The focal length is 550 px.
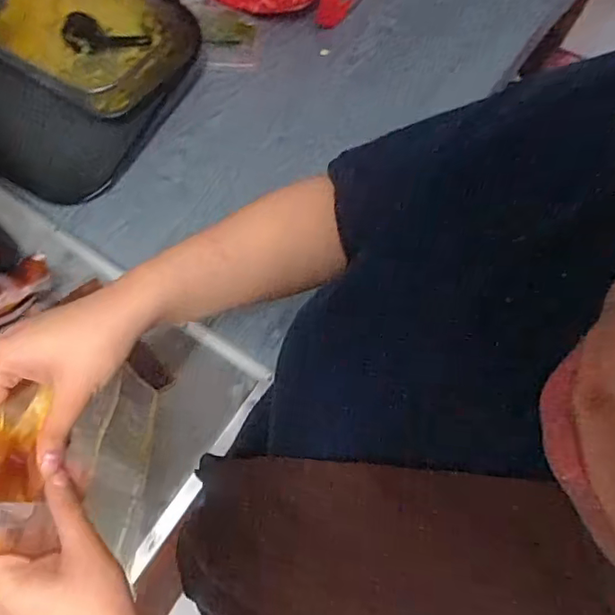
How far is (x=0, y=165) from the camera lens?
0.679 metres

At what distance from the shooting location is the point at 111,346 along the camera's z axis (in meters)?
0.318

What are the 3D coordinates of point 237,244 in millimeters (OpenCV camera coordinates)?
(-50, -44, 373)

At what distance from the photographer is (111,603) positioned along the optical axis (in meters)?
0.296

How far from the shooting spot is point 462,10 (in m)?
0.899

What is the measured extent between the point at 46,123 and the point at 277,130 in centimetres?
32.2

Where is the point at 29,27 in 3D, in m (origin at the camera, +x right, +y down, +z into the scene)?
(-0.418, -0.422, 0.752)

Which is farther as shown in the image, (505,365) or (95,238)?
(95,238)

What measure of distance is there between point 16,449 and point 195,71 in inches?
24.96

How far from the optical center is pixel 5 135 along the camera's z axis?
26.80 inches

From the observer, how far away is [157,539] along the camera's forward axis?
522mm

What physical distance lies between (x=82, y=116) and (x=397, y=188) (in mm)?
518

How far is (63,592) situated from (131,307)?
0.162 meters

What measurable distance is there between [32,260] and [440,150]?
0.450 meters

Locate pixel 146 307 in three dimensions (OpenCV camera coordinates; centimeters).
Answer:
(-10.1, 0.0, 32.9)

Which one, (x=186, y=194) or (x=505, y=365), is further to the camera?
(x=186, y=194)

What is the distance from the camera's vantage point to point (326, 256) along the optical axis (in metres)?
0.413

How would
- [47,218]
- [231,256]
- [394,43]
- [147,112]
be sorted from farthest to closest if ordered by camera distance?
[394,43] → [147,112] → [47,218] → [231,256]

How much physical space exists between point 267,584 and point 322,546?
1.46 inches

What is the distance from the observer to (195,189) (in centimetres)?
71.5

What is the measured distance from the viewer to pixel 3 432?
0.977 ft

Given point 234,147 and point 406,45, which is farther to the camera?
point 406,45

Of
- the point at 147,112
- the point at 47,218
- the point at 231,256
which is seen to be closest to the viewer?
the point at 231,256
